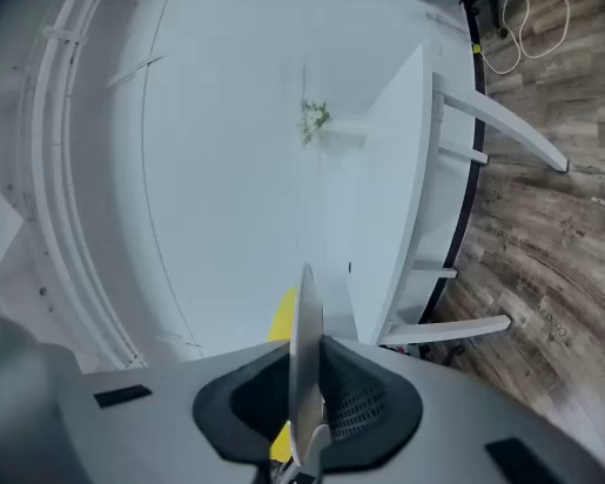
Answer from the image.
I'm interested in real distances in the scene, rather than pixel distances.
est. distance the spot at 183,270 to the spot at 277,298: 81 centimetres
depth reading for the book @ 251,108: no book in view
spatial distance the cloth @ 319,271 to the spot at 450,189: no cloth in view
can see the table: true
